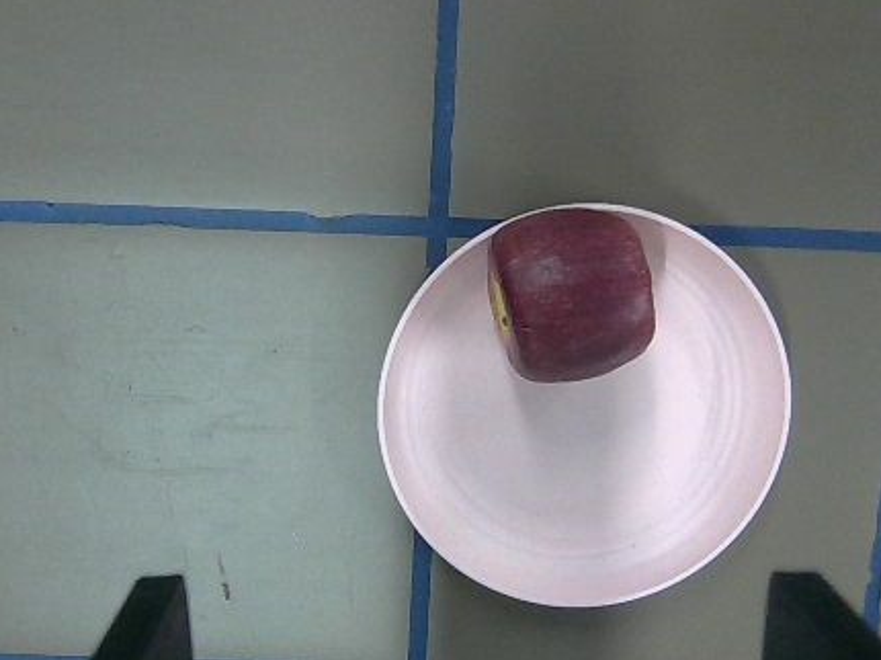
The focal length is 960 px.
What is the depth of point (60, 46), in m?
0.453
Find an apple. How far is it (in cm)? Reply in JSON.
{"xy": [568, 267], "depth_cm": 39.5}
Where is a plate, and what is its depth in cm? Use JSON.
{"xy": [582, 492], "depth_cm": 49.0}
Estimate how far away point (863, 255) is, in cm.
47.2
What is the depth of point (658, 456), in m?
0.487
